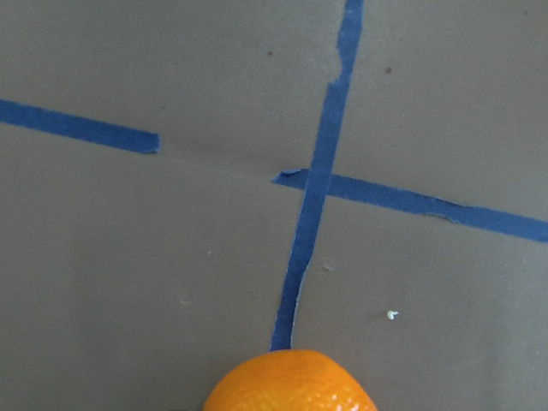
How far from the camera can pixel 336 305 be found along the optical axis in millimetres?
176

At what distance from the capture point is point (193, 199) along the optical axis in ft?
0.568

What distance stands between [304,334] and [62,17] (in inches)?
6.88

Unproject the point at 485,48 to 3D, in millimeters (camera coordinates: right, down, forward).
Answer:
(98, -73, 184)

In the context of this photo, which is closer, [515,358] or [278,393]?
[278,393]

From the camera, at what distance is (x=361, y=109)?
180 mm

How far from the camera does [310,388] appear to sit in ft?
0.456

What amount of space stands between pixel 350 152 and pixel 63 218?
12.8 cm

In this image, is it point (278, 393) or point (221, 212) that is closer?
point (278, 393)

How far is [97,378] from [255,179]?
109mm

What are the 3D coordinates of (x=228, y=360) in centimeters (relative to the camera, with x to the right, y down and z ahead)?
(-2.0, 6.8, 17.2)

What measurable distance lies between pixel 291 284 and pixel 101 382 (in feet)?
0.298

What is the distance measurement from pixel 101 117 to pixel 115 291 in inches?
2.97

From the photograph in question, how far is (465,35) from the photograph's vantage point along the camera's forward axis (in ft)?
0.603

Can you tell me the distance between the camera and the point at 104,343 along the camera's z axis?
0.554 feet

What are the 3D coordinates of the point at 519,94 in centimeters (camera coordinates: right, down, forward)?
(11.4, -5.1, 18.5)

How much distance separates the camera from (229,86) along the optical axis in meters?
0.176

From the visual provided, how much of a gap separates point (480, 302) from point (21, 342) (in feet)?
0.661

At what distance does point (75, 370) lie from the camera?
168 mm

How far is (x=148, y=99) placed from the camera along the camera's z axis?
0.174m

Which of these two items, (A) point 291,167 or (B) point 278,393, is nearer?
(B) point 278,393
